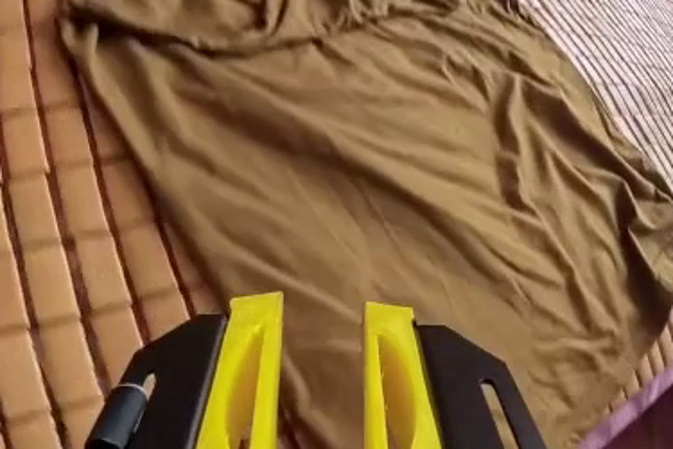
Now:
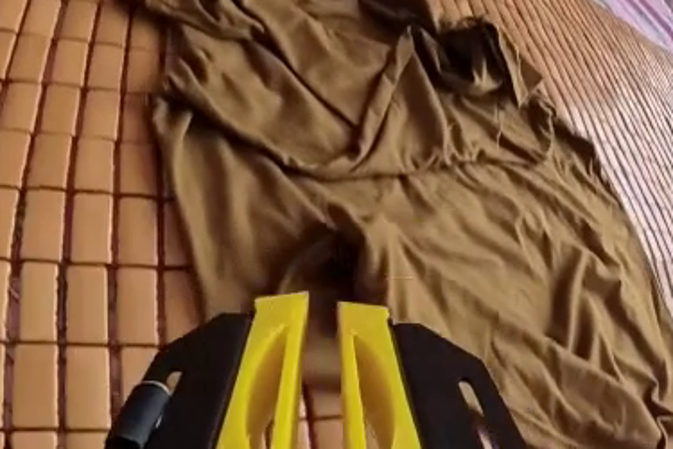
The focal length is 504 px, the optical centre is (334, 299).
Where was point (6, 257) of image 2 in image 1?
out of view
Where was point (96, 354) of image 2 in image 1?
[52, 252]
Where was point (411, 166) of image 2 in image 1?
[322, 28]
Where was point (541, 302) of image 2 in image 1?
[483, 129]
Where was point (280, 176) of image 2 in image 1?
[196, 58]
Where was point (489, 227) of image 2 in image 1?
[414, 70]
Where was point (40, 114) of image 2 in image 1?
out of view
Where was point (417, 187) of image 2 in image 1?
[333, 47]
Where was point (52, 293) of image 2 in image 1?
[0, 210]
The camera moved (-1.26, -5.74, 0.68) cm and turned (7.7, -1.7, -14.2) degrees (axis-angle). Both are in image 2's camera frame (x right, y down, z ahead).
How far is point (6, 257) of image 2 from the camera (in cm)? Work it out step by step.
Match in image 1: out of view, so can't triangulate
Estimated depth ~ 24.5 cm
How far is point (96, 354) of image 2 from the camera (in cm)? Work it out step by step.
Match in image 1: (52, 252)
Lens distortion: too large to triangulate
Estimated depth ~ 25.0 cm
